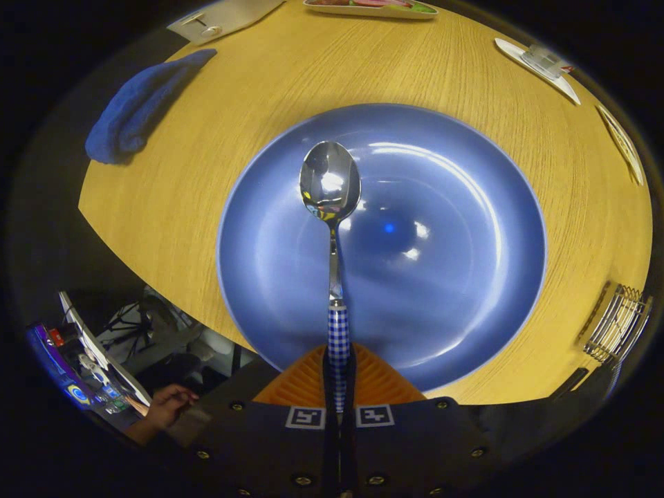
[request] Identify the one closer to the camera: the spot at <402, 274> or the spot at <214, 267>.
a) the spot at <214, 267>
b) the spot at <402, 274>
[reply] b
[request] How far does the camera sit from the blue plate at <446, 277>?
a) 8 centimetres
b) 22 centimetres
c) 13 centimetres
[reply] c
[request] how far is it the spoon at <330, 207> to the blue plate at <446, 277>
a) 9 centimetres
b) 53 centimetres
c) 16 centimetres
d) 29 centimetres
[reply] a
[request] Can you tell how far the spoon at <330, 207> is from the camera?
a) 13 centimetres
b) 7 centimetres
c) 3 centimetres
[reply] a
